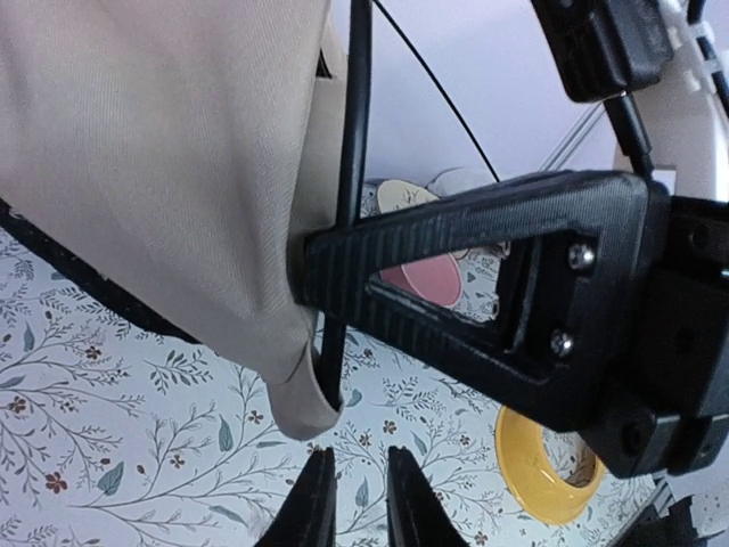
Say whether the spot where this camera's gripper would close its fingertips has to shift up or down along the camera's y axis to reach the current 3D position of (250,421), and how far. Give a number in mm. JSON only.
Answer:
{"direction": "down", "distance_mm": 90}

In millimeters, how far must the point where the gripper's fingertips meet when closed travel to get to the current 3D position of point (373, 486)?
295

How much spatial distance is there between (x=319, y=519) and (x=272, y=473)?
0.289m

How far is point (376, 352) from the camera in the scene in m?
0.459

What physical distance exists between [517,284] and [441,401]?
390 millimetres

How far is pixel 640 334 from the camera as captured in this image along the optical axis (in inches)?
2.96

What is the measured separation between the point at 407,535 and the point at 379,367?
1.280ft

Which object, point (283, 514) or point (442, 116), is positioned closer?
point (283, 514)

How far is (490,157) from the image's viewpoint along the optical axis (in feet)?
2.555

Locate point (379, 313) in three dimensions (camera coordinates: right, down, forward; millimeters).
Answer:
(4, 10, 88)

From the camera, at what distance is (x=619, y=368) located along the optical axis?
0.077 metres

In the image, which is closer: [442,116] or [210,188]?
[210,188]

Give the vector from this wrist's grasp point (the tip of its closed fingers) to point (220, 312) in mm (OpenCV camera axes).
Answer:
(-37, -40, 3)

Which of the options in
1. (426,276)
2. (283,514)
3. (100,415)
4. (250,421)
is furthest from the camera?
(426,276)

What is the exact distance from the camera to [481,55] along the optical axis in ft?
1.885

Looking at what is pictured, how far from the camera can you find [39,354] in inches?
10.42

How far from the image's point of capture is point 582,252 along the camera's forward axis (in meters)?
0.076

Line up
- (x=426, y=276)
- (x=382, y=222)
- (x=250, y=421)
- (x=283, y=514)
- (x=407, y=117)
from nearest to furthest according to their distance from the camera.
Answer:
(x=283, y=514), (x=382, y=222), (x=250, y=421), (x=426, y=276), (x=407, y=117)

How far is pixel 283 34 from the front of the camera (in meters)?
0.084

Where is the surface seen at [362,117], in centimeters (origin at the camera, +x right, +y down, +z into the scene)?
(0.0, -3.6, 8.9)

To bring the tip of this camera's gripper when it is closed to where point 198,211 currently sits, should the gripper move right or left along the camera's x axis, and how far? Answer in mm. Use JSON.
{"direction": "left", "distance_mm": 42}

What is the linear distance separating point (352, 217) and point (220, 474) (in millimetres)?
296

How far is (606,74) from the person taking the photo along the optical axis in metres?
0.078

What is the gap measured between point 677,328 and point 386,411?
37.4 cm

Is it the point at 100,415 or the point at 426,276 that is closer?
the point at 100,415

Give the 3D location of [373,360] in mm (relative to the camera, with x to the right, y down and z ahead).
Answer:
(14, 109, 448)

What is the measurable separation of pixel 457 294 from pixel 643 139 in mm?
466
